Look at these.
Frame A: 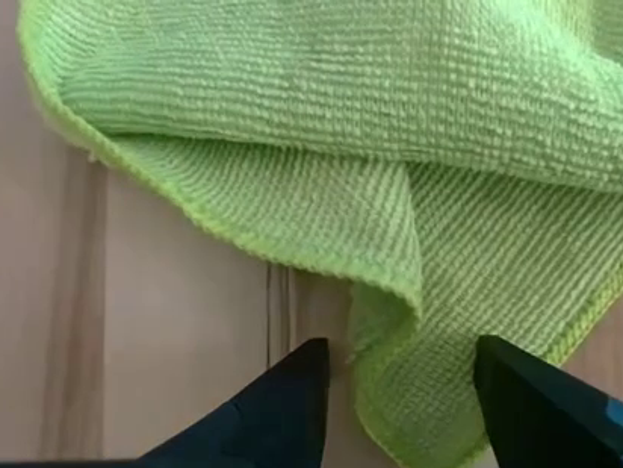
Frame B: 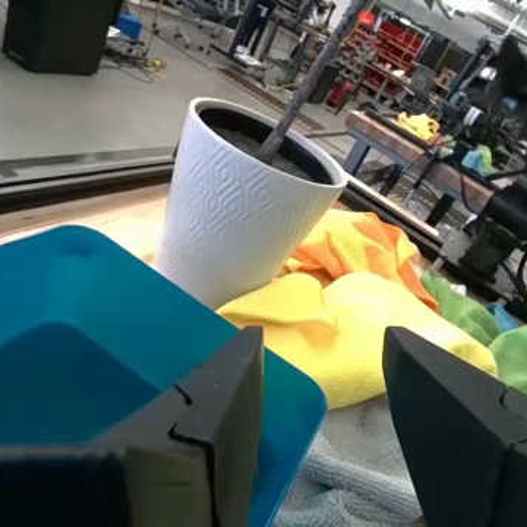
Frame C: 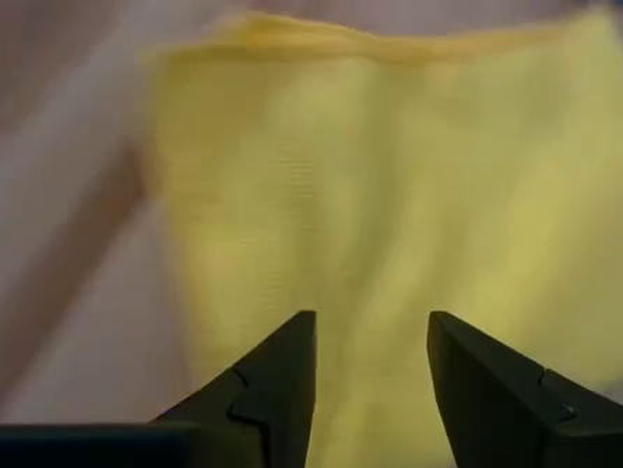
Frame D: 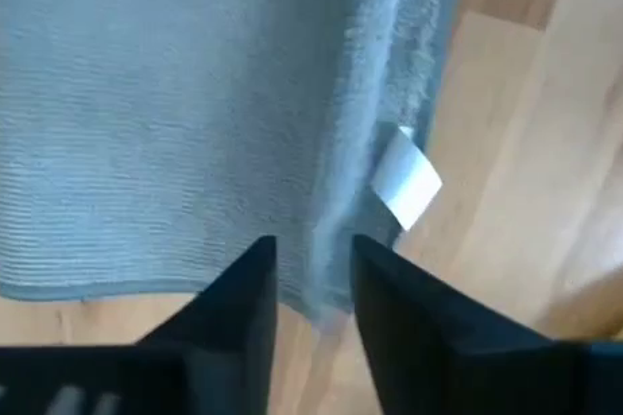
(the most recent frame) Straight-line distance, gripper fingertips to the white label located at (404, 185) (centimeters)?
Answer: 5.3 cm in a straight line.
